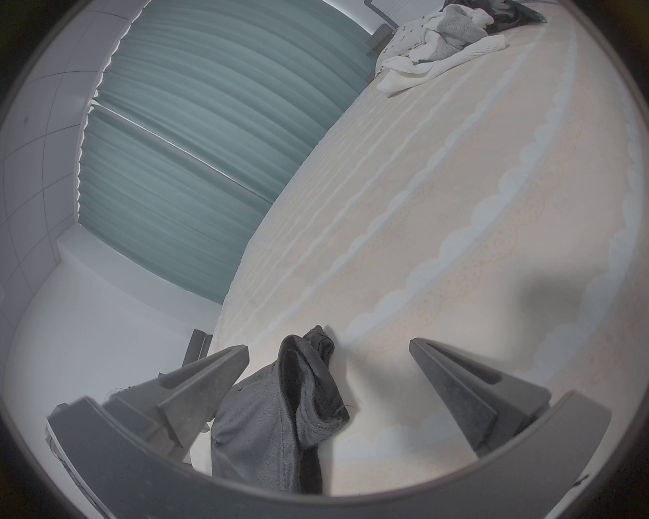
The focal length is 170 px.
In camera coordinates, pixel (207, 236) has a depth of 157.8 centimeters.
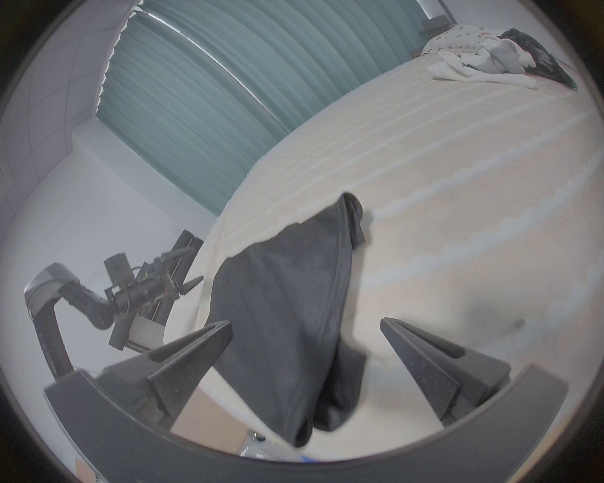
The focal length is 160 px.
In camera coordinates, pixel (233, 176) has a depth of 177.4 centimeters.
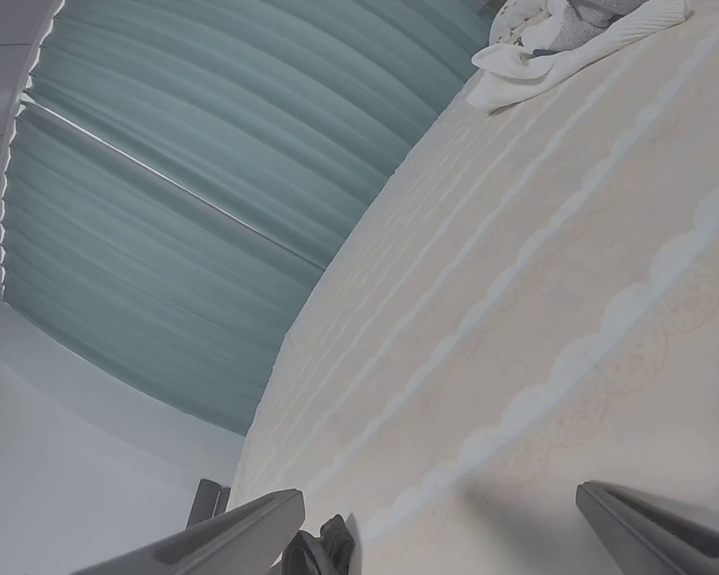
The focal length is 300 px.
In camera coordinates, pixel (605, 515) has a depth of 4.4 centimeters.
